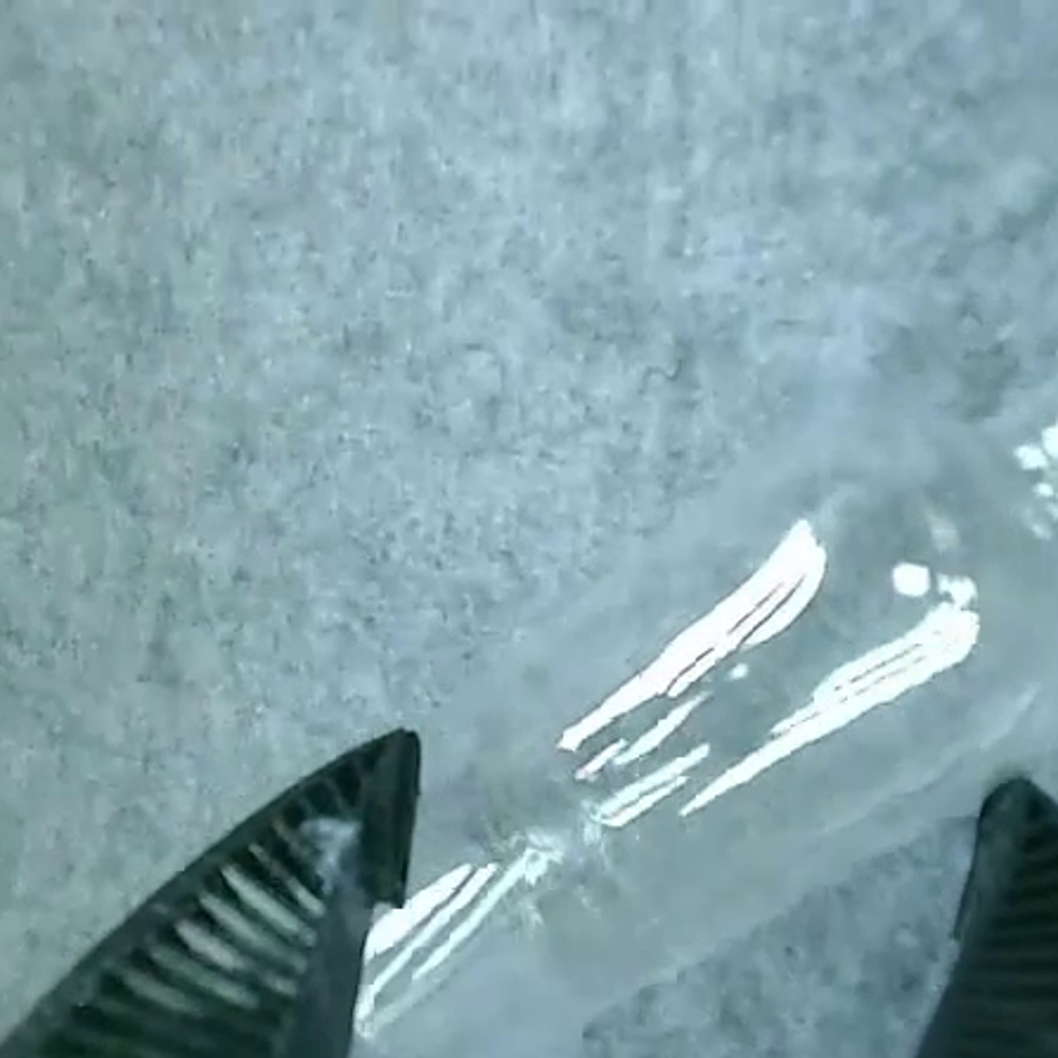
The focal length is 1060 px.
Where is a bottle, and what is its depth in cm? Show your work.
Position in the image: (857, 633)
Edge pixels: (678, 524), (861, 858)
Span in pixels = sqrt((861 - 678)**2 + (858 - 524)**2) = 381 px
Physical span ~ 4.8 cm
Distance from the camera = focal length * physical span / span in pixels = 1060 * 4.8 / 381 = 13.4 cm
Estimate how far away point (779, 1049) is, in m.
0.143
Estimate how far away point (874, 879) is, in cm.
13.4
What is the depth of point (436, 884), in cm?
16.7
